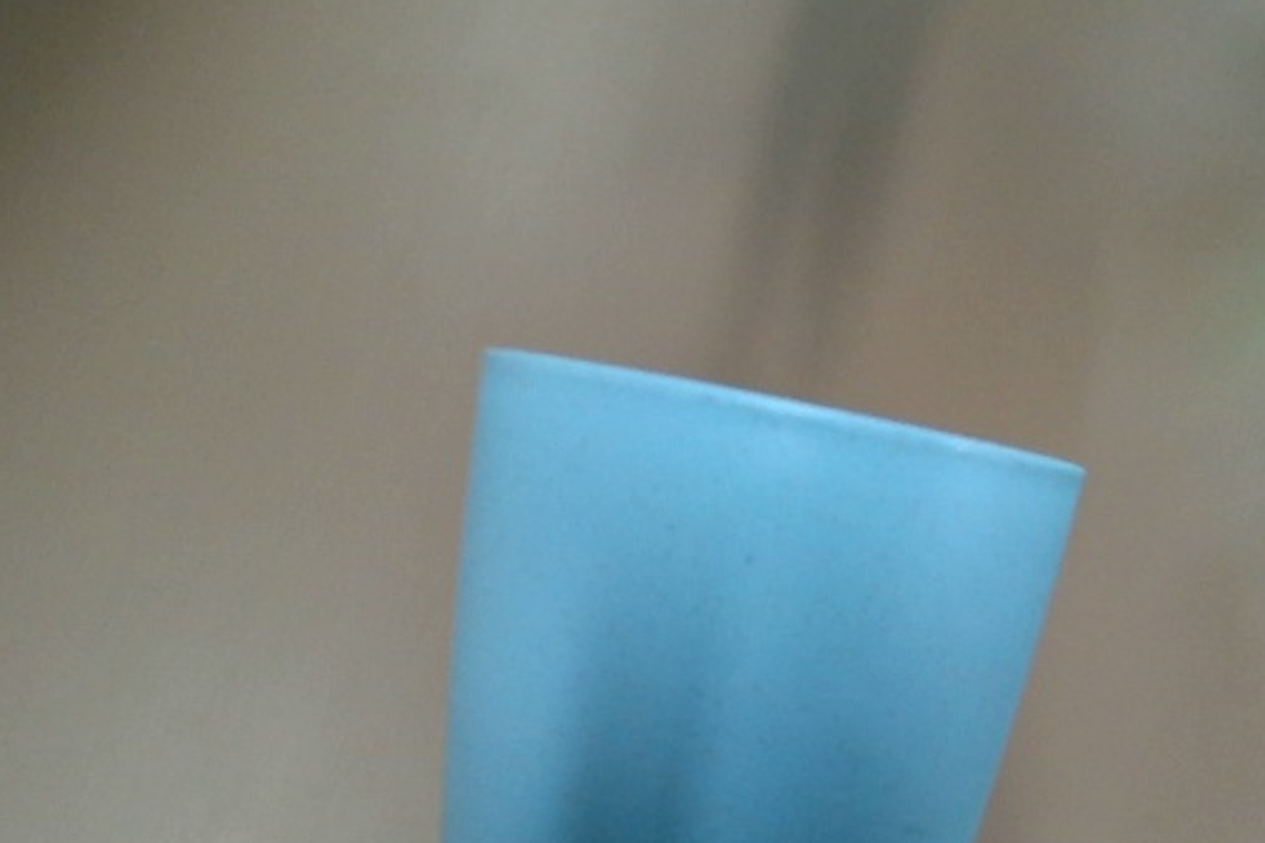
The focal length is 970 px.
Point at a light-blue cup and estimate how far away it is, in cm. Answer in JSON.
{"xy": [752, 612], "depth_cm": 9.2}
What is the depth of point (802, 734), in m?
0.10
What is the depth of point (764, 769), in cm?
9.8
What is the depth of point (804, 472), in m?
0.09
